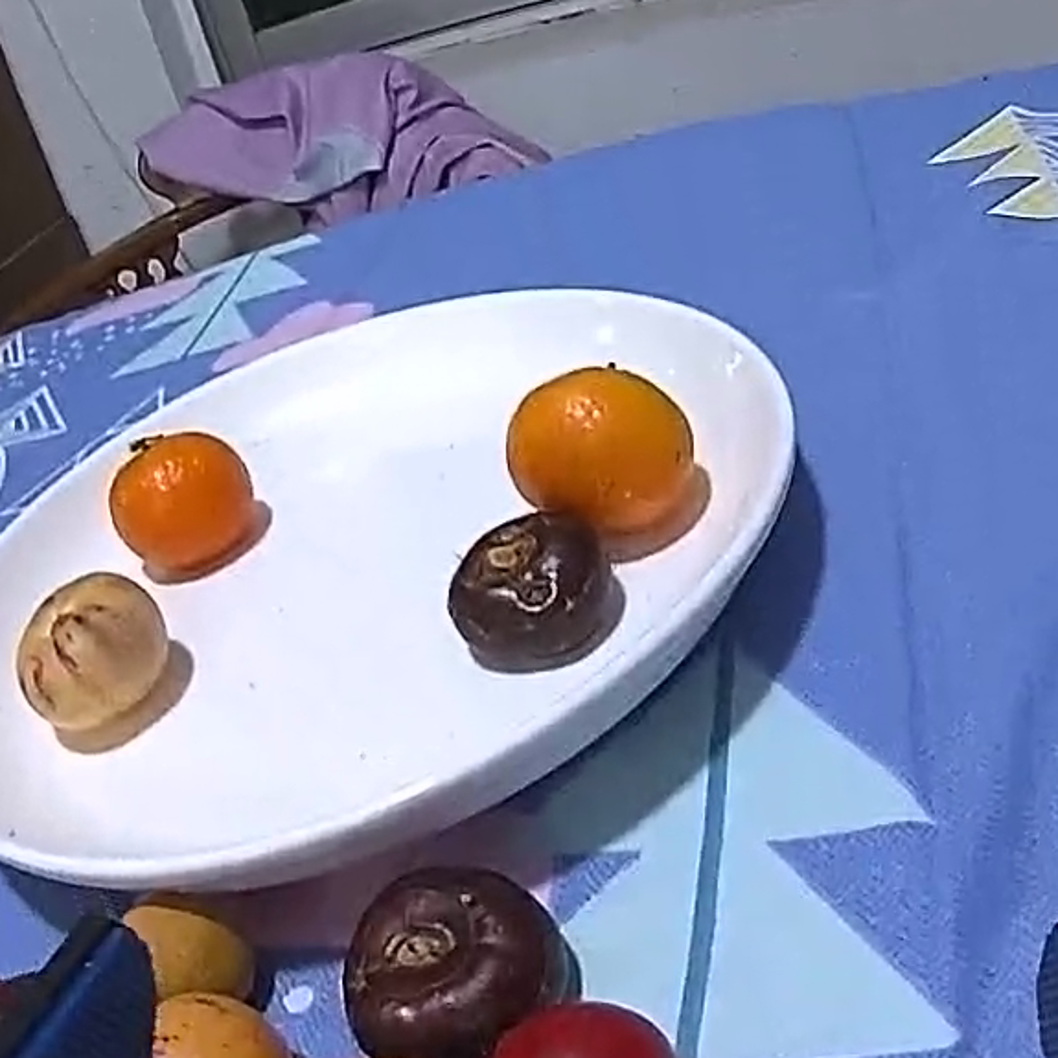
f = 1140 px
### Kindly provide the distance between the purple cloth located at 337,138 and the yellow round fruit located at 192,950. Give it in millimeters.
They're about 1043 mm apart.

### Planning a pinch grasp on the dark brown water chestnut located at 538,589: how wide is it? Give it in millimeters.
38 mm or so.

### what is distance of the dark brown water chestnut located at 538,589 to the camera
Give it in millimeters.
It's about 257 mm away.

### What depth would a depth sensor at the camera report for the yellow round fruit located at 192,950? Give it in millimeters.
The yellow round fruit located at 192,950 sits about 205 mm away.

